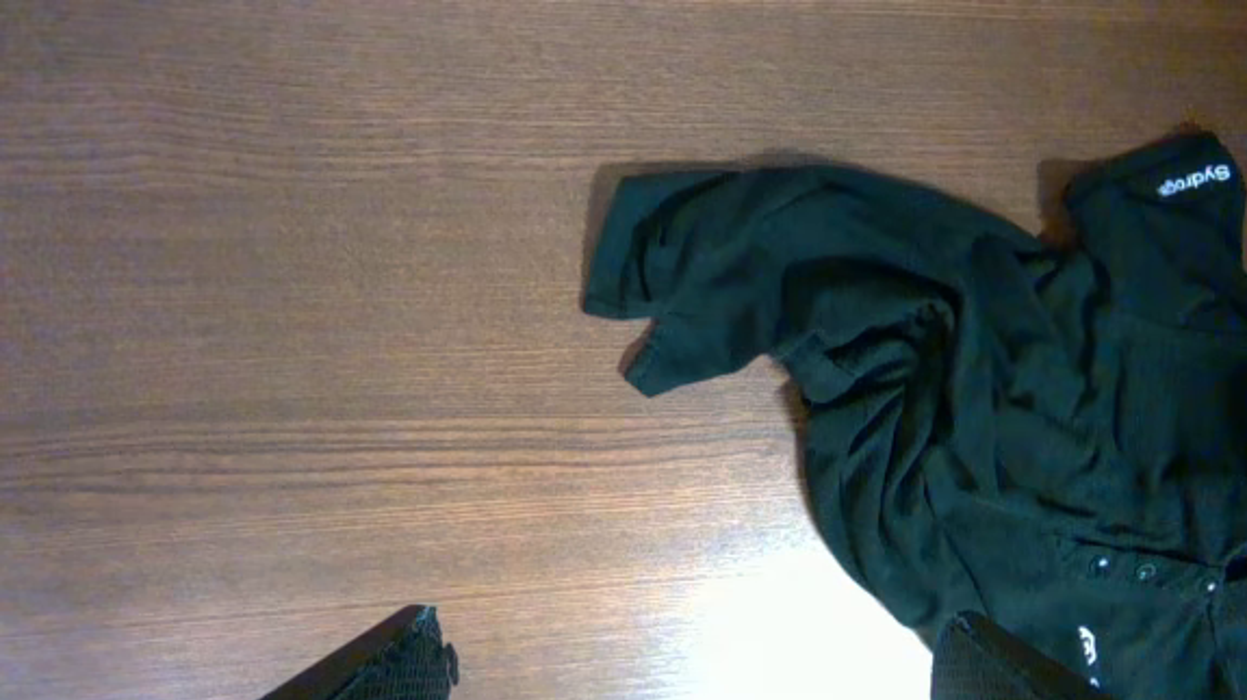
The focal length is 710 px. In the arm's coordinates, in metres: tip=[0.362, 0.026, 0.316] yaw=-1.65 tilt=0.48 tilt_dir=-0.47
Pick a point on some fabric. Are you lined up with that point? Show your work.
Fabric: at (1037, 380)
Going straight down, the gripper lands at: (583, 456)
Offset right in the picture ≈ 0.288 m
Offset up in the picture ≈ 0.048 m
Picture right, in the arm's axes = (cos(yaw), sin(yaw)) = (cos(-1.65), sin(-1.65)) = (-0.079, -0.997)
Picture up, in the arm's axes = (-sin(yaw), cos(yaw)) = (0.997, -0.079)
Move = offset right × picture right + offset up × picture up = 0.288 × (-0.079, -0.997) + 0.048 × (0.997, -0.079) = (0.025, -0.291) m
New position = tip + move = (0.362, 0.026) + (0.025, -0.291) = (0.387, -0.265) m
Length of the move = √(0.025² + (-0.291)²) = 0.292 m
Lined up (within 0.02 m)? 0.292 ≥ 0.02, so no
